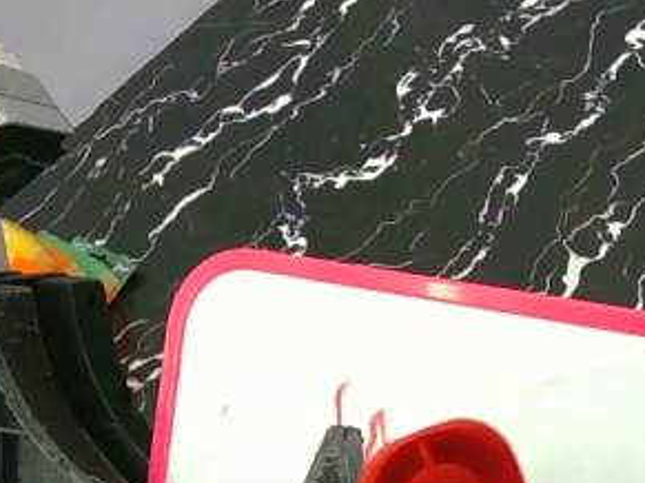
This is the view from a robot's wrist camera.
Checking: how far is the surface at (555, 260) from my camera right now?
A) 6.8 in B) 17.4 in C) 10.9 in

B)

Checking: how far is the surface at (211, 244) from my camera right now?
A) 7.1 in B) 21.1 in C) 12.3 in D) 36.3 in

B)

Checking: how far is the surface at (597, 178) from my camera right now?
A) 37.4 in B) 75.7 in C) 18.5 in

C)

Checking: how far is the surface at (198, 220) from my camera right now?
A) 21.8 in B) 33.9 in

A)

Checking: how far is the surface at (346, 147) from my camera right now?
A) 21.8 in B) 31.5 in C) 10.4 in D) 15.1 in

A)

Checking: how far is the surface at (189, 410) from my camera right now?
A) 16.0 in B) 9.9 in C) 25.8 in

B)

